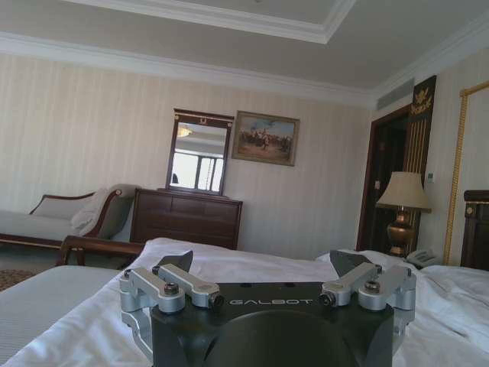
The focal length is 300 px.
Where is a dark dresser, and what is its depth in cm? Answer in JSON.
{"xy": [197, 218], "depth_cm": 322.6}
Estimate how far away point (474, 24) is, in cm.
227.7
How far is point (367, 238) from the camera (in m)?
3.682
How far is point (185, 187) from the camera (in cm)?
366.1
